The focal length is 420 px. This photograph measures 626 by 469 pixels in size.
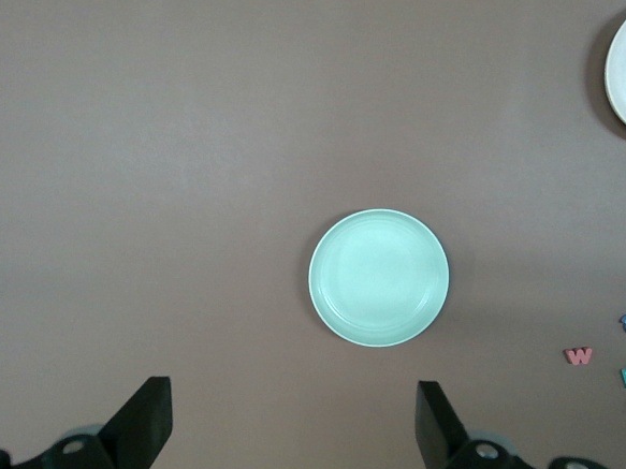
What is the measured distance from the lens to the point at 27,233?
2.027 feet

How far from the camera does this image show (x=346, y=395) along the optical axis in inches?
24.86

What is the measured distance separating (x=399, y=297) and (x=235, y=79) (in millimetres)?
393

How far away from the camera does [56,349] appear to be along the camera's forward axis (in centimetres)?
63.3

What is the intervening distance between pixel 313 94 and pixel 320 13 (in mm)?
112

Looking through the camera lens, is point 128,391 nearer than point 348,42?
No

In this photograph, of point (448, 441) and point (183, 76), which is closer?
point (448, 441)

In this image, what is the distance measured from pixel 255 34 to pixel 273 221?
264mm

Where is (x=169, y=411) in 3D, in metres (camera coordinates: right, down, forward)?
(-0.051, 0.063, 0.148)

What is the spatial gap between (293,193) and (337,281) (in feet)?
0.471

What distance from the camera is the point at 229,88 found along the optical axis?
59.6 centimetres

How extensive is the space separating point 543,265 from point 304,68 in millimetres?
454

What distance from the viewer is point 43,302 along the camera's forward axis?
627mm

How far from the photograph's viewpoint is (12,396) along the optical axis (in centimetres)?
64.0

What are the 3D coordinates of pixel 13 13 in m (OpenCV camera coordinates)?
(-0.418, -0.308, 0.593)

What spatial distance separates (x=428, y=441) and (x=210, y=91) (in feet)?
1.864

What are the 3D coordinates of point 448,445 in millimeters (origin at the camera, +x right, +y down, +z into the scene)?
(37, 58, 112)

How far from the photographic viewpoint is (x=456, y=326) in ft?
2.033

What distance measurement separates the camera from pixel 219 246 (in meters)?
0.615

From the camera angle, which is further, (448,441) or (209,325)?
(209,325)

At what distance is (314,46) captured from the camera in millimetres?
590
